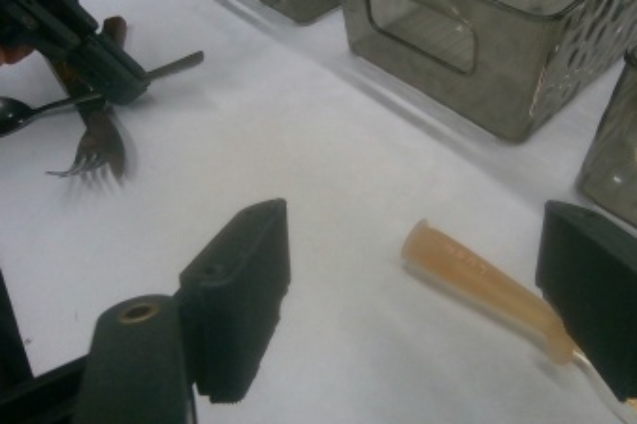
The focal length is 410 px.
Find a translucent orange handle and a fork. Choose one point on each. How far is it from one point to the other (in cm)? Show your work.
Translucent orange handle: at (477, 283), depth ≈ 17.1 cm
Fork: at (95, 149), depth ≈ 25.4 cm
Difference across the image ≈ 22.8 cm
Depth difference = 25.4 - 17.1 = 8.3 cm
Total distance = sqrt(difference across the image^2 + depth difference^2) = sqrt(22.8^2 + 8.3^2) = 24.3 cm
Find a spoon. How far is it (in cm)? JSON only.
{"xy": [6, 114], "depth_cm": 27.7}
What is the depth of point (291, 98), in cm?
27.4
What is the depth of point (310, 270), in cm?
19.4
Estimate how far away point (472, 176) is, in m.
0.22
